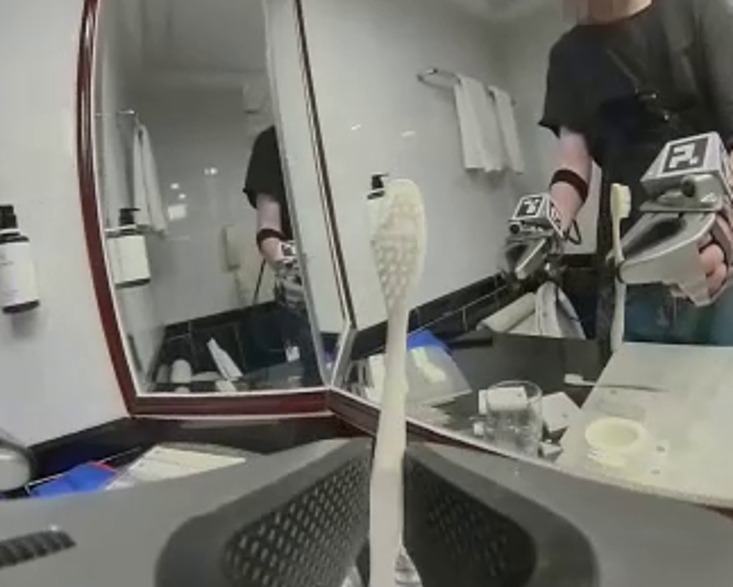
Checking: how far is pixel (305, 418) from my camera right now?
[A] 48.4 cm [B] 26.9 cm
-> [A]
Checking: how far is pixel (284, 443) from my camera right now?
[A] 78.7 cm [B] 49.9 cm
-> [B]
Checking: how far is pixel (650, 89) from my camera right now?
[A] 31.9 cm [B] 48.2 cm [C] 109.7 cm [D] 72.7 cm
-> [B]
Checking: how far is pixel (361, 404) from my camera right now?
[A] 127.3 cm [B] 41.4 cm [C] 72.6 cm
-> [B]
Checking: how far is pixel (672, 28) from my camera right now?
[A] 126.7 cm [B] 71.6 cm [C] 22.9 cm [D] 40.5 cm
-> [D]
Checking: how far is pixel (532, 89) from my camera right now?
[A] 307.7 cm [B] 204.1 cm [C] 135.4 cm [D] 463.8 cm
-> [C]
